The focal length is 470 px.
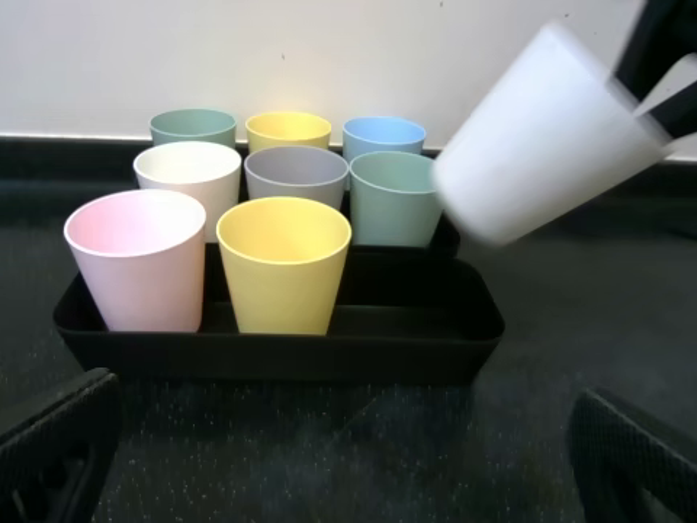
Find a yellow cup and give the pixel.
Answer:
[283,263]

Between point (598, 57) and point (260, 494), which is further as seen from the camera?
point (598, 57)

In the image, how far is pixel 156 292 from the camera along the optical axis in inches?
9.89

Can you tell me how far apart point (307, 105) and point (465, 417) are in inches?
12.77

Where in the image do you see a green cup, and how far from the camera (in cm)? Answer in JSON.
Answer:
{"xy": [394, 196], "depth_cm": 32.0}

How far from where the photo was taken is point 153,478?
0.739ft

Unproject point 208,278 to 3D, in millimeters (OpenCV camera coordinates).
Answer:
(-100, 12, 329)

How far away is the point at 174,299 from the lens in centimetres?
26.5

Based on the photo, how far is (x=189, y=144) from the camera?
0.353m

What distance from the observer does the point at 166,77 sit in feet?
1.422

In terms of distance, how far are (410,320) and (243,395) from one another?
13.2cm

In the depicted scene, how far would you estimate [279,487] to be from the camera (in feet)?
0.751

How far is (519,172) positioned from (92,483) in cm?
18.2

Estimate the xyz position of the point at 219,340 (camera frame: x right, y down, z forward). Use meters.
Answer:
(-0.072, 0.044, 0.258)

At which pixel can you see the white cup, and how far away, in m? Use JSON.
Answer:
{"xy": [546, 131], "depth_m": 0.187}

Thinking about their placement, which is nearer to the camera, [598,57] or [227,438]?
[227,438]

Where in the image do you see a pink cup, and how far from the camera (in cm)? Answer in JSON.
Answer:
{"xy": [138, 259], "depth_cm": 23.3}

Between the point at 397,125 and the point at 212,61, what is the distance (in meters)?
0.182

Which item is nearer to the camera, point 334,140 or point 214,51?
point 214,51

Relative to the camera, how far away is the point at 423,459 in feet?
0.824

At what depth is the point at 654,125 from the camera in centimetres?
20.6
